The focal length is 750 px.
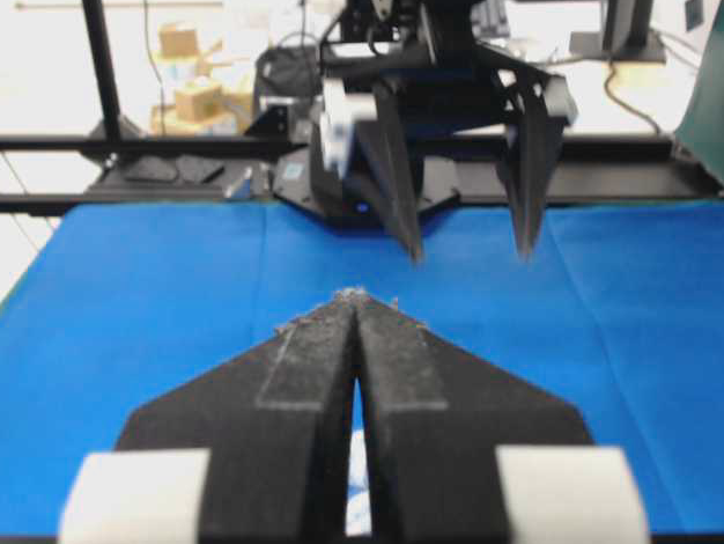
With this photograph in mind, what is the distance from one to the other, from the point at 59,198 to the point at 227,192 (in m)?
0.19

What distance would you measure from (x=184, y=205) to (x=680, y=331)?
495mm

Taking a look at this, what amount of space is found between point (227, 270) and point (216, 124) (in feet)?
7.24

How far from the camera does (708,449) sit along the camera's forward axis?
1.647 feet

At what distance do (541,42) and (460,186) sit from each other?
617 millimetres

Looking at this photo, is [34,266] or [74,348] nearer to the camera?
[74,348]

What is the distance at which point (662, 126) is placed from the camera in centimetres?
105.0

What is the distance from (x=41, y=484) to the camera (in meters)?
0.48

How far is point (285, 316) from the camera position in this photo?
0.63 m

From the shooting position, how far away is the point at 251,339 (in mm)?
605

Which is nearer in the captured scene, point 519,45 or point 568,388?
point 568,388

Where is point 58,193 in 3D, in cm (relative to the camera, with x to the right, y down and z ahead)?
(-33.7, -8.7, 83.3)

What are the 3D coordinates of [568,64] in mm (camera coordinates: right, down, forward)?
(351, -353, 1286)

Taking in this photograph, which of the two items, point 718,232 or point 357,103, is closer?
point 357,103

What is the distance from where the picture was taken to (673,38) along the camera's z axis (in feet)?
4.48

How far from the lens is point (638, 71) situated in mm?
1257

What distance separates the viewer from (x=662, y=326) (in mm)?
615

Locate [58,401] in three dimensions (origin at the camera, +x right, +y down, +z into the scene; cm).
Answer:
(-22.1, 9.4, 54.3)

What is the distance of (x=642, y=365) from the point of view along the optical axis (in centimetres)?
57.5

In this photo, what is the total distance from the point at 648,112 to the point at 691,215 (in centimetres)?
37.8

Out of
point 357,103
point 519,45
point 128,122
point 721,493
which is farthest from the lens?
point 519,45

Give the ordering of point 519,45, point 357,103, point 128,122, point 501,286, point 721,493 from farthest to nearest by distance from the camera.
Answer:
point 519,45
point 128,122
point 501,286
point 721,493
point 357,103

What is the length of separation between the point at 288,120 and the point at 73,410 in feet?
1.69
